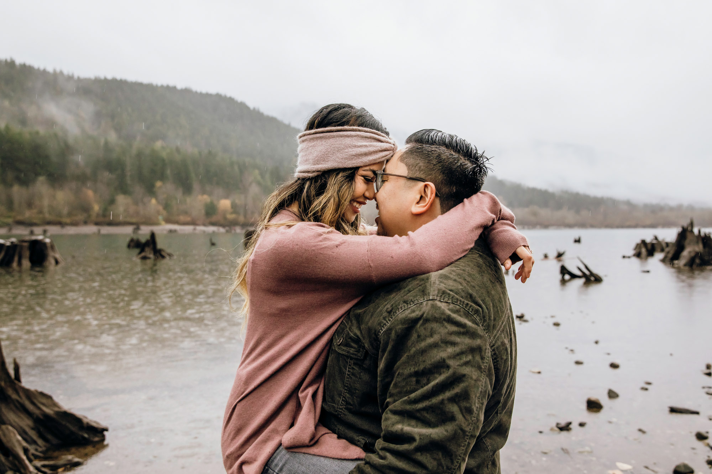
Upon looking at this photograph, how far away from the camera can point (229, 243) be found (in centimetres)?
7281

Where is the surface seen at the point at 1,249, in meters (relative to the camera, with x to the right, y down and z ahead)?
(-23.39, 0.80, 30.33)

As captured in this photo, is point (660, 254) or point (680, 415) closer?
point (680, 415)

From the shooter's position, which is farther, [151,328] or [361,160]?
[151,328]

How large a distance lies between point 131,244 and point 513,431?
5508cm

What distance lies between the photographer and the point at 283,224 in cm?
234

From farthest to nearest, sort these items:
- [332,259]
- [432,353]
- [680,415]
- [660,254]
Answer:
[660,254], [680,415], [332,259], [432,353]

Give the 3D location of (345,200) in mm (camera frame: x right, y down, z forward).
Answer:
(-61, -214, 2656)

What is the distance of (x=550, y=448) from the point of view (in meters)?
6.22

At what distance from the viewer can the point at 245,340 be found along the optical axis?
90.4 inches

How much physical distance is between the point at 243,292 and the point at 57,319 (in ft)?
50.2

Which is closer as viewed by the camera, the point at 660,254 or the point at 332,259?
the point at 332,259

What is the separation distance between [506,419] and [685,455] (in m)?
5.34

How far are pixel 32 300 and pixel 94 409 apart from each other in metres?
14.0

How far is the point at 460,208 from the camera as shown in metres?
2.26

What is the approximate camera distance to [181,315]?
16.0 m

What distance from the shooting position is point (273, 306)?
84.4 inches

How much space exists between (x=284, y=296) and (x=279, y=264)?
0.17m

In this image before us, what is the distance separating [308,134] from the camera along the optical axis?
107 inches

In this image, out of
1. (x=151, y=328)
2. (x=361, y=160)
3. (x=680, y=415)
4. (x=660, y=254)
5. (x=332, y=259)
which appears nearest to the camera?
(x=332, y=259)

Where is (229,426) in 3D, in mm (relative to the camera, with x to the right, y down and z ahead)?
(-602, 904, 2184)

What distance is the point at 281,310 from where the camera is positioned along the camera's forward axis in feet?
7.02

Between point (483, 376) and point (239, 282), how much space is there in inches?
64.7
